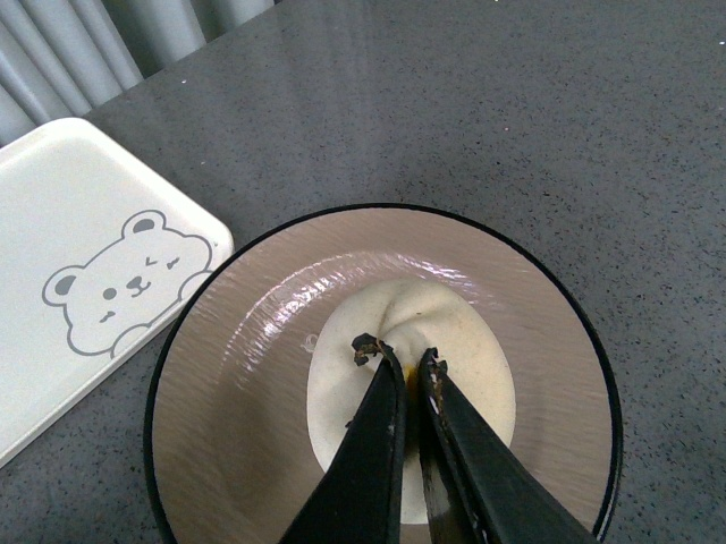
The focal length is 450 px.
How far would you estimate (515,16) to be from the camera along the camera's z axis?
1.593 ft

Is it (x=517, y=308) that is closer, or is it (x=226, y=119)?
(x=517, y=308)

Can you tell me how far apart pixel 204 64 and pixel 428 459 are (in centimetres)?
52.3

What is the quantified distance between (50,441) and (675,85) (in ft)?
1.795

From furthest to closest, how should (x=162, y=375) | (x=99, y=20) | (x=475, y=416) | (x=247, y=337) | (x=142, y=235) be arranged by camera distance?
(x=99, y=20), (x=142, y=235), (x=247, y=337), (x=162, y=375), (x=475, y=416)

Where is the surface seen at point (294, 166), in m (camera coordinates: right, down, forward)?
(-0.057, -0.095, 0.381)

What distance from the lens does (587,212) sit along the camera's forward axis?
0.324m

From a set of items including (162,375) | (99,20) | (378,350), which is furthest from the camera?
(99,20)

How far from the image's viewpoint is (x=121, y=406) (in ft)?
0.889

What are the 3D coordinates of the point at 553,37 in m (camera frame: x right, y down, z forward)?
(0.194, -0.246, 0.456)

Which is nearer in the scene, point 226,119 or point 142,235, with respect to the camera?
point 142,235

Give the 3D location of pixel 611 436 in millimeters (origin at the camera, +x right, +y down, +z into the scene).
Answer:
(106, 67, 191)

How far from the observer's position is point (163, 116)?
17.39 inches

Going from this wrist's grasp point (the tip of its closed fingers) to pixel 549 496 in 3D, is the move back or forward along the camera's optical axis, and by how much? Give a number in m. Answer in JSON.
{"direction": "back", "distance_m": 0.038}

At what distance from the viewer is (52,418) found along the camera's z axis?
0.865 ft

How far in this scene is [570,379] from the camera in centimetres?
21.2

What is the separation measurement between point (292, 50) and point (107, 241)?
286 mm

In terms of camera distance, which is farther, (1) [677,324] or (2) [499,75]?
(2) [499,75]

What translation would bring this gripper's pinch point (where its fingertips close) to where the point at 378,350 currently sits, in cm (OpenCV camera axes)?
(-0.5, -0.5, 0.1)

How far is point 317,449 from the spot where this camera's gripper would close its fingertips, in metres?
0.029

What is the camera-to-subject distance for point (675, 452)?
230 millimetres

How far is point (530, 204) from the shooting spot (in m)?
0.333

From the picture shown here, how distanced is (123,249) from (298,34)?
1.051 feet

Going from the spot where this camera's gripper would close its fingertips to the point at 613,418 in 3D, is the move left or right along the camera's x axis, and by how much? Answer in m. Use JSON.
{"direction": "right", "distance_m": 0.100}

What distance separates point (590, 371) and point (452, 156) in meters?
0.217

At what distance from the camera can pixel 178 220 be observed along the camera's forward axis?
356 millimetres

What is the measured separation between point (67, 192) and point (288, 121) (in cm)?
20.3
